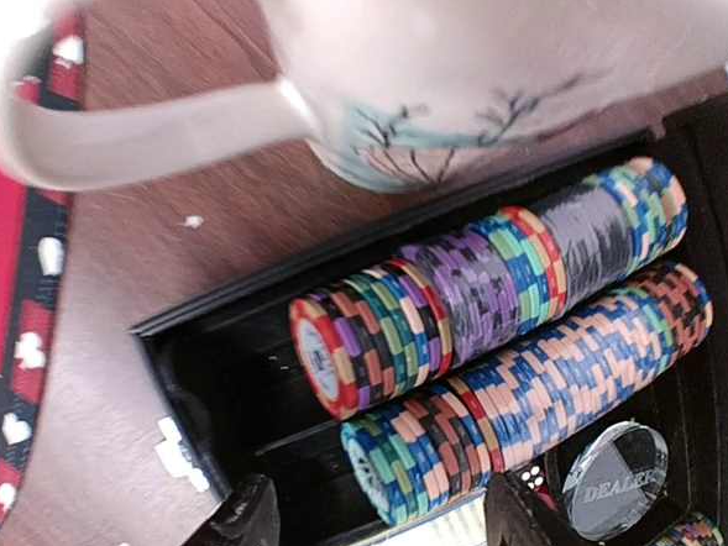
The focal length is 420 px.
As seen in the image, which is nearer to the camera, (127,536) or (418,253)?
(418,253)

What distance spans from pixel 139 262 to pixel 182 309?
46 millimetres

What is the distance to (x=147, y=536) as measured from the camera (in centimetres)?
14.4

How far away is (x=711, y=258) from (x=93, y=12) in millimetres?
287

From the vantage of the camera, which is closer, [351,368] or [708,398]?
[351,368]

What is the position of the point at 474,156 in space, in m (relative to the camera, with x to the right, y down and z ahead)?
(0.023, -0.025, 0.084)

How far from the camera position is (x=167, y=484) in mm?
145

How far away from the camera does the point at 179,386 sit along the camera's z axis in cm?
11.1

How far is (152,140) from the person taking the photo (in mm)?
76

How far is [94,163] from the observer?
0.210 ft

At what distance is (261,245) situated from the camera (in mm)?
149

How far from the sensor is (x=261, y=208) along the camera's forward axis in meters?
0.149

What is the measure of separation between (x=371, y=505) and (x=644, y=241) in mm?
134

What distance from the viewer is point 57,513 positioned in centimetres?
13.8

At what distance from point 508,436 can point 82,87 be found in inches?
8.19

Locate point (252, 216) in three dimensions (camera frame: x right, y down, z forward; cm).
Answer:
(-4.1, -2.0, 14.9)

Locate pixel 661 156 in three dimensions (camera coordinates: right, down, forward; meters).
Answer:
(0.114, -0.045, 0.128)

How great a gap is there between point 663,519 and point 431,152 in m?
0.221

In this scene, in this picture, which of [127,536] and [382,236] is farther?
[127,536]

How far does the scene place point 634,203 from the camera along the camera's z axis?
119 mm

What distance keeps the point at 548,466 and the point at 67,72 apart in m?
0.259
